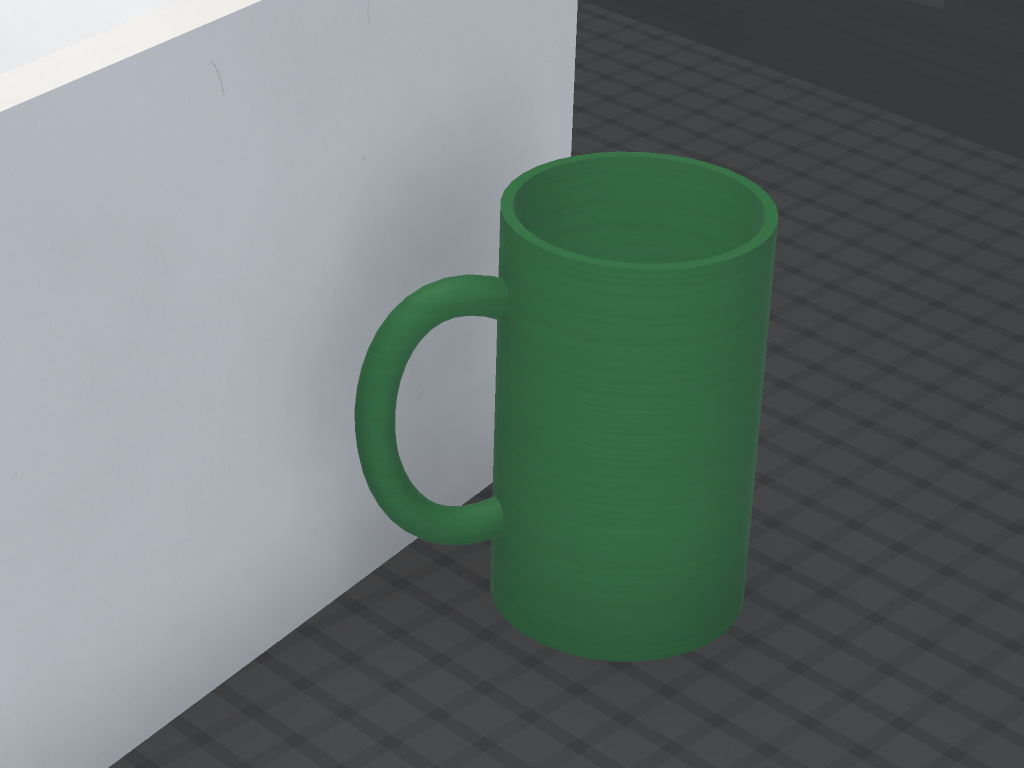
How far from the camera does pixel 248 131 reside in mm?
525

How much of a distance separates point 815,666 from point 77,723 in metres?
0.184

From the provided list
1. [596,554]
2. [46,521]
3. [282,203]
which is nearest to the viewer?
[46,521]

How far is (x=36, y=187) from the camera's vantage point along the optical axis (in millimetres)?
473

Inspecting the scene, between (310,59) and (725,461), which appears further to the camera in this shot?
(725,461)

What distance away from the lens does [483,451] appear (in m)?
0.658

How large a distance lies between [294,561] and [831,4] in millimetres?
477

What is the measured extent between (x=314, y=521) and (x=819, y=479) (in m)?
0.158

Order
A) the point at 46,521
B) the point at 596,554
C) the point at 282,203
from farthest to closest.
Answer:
the point at 596,554 > the point at 282,203 > the point at 46,521

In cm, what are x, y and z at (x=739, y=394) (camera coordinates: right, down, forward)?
(5.5, 0.3, 57.1)

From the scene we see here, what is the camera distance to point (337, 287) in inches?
22.58

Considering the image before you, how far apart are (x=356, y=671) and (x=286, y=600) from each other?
0.026m

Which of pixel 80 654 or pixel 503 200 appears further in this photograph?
pixel 503 200

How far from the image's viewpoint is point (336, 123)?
0.553 meters

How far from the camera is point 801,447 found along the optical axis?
0.690 m

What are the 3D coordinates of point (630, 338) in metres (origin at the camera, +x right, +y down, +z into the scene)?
(0.027, -0.011, 0.550)

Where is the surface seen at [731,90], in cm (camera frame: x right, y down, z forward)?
(8.6, -11.5, 92.8)

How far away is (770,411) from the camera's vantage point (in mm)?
708

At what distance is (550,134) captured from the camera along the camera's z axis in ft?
2.091

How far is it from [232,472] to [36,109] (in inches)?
4.83

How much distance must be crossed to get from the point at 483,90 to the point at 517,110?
0.019 m

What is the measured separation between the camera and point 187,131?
50.8 centimetres

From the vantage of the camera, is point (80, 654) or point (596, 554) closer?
point (80, 654)
